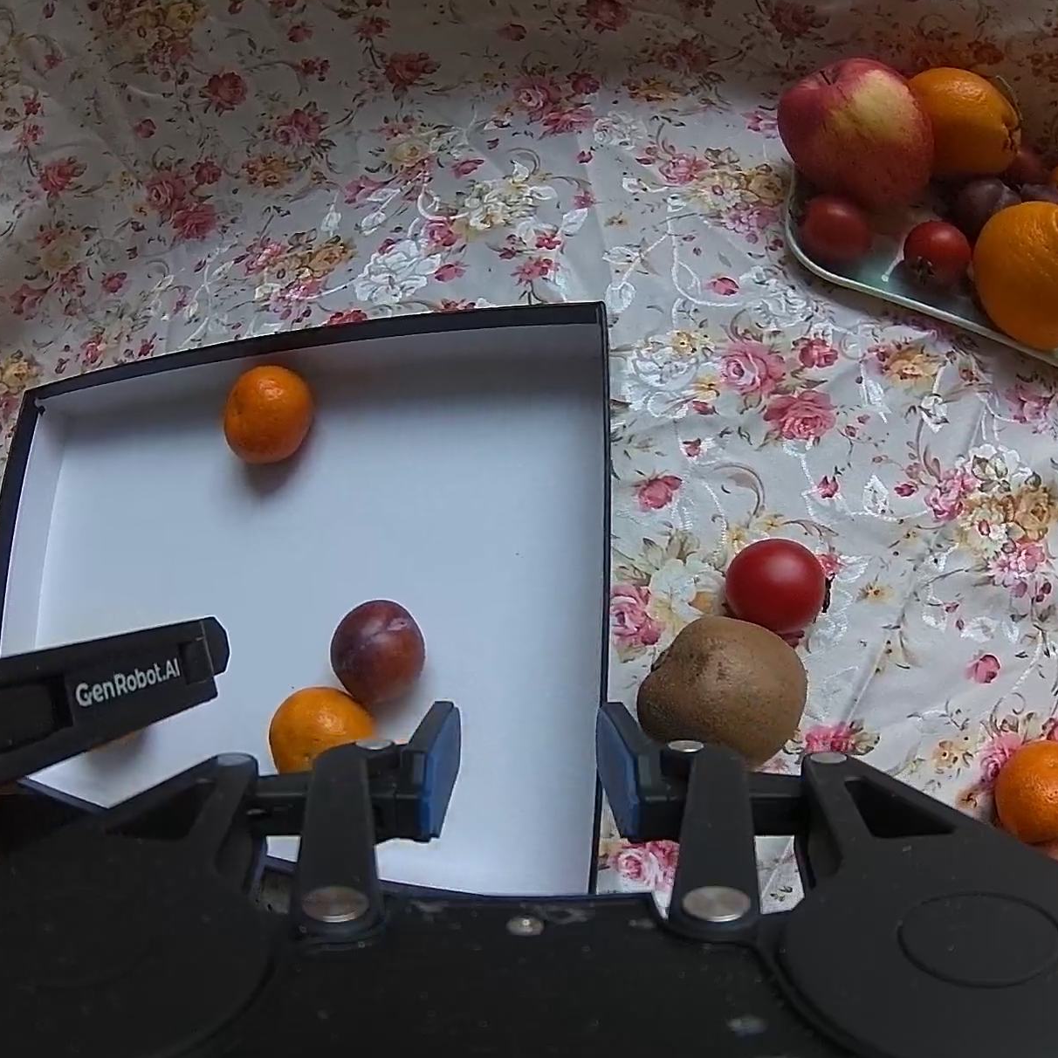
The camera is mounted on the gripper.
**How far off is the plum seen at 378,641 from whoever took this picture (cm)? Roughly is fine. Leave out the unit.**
22

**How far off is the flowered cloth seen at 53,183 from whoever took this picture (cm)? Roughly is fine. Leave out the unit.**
27

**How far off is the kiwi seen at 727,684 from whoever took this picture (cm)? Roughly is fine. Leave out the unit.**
19

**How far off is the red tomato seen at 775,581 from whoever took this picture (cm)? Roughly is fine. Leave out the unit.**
21

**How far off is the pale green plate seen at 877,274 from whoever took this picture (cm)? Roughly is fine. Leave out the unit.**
25

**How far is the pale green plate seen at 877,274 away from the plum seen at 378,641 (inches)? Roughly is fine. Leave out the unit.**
11

